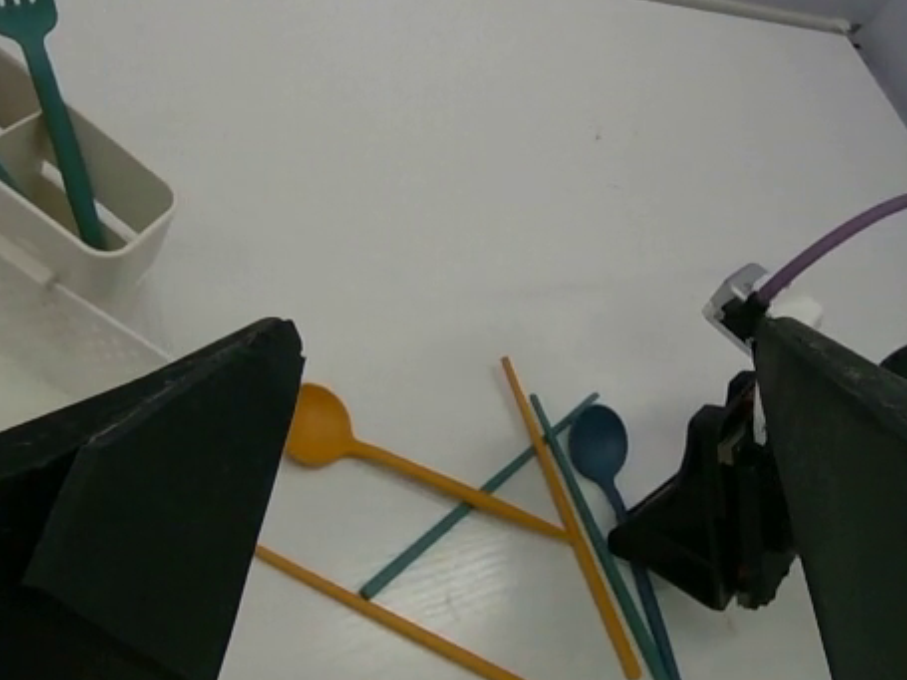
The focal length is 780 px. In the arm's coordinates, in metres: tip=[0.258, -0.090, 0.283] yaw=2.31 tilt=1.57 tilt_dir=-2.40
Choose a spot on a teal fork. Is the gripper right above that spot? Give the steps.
Teal fork: pixel (20, 14)
Going straight down, the gripper lands at: (286, 637)
Offset right in the picture: about -0.154 m
Offset up in the picture: about 0.158 m
Picture right, in the arm's axes = (cos(yaw), sin(yaw)) = (cos(2.31), sin(2.31)) = (-0.674, 0.739)
Picture up, in the arm's axes = (-sin(yaw), cos(yaw)) = (-0.739, -0.674)
Move = offset right * picture right + offset up * picture up = -0.154 * (-0.674, 0.739) + 0.158 * (-0.739, -0.674) = (-0.013, -0.220) m
Target = tip + move = (0.258, -0.090) + (-0.013, -0.220) = (0.245, -0.310) m
Distance to move = sqrt((-0.013)^2 + (-0.220)^2) = 0.220 m
Lined up (within 0.02 m)? 0.220 >= 0.02, so no
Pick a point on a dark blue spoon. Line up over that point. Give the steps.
Dark blue spoon: pixel (597, 435)
Going straight down, the gripper lands at: (286, 637)
Offset right in the picture: about 0.155 m
Offset up in the picture: about 0.123 m
Picture right, in the arm's axes = (cos(yaw), sin(yaw)) = (cos(2.31), sin(2.31)) = (-0.674, 0.739)
Picture up, in the arm's axes = (-sin(yaw), cos(yaw)) = (-0.739, -0.674)
Move = offset right * picture right + offset up * picture up = 0.155 * (-0.674, 0.739) + 0.123 * (-0.739, -0.674) = (-0.195, 0.032) m
Target = tip + move = (0.258, -0.090) + (-0.195, 0.032) = (0.063, -0.058) m
Distance to move = sqrt((-0.195)^2 + 0.032^2) = 0.198 m
Lined up to begin with (within 0.02 m)? 0.198 >= 0.02, so no
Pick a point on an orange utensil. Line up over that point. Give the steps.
Orange utensil: pixel (321, 439)
Going straight down, the gripper lands at: (286, 637)
Offset right in the picture: about -0.002 m
Offset up in the picture: about 0.090 m
Picture right, in the arm's axes = (cos(yaw), sin(yaw)) = (cos(2.31), sin(2.31)) = (-0.674, 0.739)
Picture up, in the arm's axes = (-sin(yaw), cos(yaw)) = (-0.739, -0.674)
Move = offset right * picture right + offset up * picture up = -0.002 * (-0.674, 0.739) + 0.090 * (-0.739, -0.674) = (-0.065, -0.062) m
Target = tip + move = (0.258, -0.090) + (-0.065, -0.062) = (0.193, -0.152) m
Distance to move = sqrt((-0.065)^2 + (-0.062)^2) = 0.090 m
Lined up to begin with (within 0.02 m)? 0.090 >= 0.02, so no
